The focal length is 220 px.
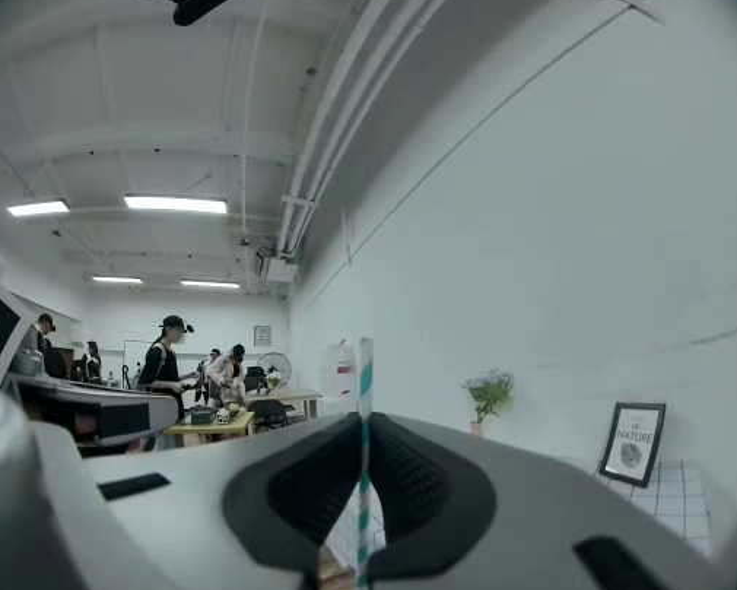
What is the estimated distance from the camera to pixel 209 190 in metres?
2.788

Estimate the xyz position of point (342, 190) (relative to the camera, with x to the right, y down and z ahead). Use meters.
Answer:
(-0.319, -1.283, 2.565)

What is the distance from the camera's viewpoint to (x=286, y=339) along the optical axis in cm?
580.6

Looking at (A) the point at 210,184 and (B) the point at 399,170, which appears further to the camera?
(A) the point at 210,184

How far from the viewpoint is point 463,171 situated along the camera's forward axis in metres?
0.990

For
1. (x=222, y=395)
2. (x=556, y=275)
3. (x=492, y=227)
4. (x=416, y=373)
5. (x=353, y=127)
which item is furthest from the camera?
(x=222, y=395)

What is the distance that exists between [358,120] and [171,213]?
358.1cm

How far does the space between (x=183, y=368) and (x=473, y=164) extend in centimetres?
669.8

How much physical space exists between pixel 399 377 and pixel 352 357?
2.442ft

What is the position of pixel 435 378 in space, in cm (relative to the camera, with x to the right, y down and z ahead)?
(35.2, 43.7, 107.8)

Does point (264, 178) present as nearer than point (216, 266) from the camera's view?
Yes

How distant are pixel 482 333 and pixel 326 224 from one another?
109.45 inches

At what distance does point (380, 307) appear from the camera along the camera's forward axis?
1.642 meters

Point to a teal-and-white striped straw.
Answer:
[364,481]

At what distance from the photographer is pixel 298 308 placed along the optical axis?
4.663m

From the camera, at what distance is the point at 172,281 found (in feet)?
14.899

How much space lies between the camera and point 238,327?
529.1 cm

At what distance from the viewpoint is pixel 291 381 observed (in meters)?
5.111
